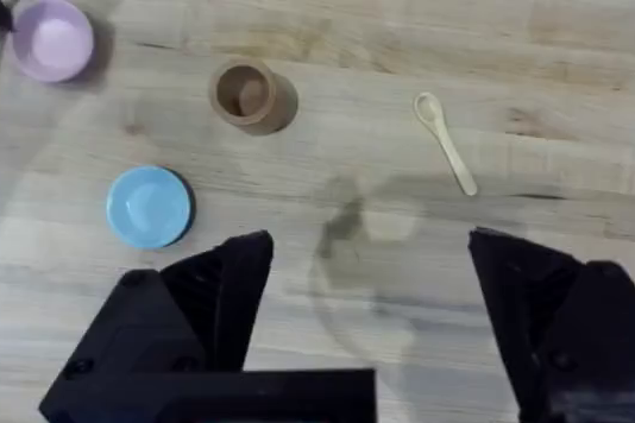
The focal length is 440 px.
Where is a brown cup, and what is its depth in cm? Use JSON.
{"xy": [252, 95], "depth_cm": 41.4}
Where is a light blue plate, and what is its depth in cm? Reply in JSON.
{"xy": [150, 197], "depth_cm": 41.8}
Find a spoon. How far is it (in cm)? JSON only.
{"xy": [427, 106], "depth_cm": 42.6}
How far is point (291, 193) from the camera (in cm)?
42.6
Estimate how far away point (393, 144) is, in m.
0.428
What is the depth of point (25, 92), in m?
0.419
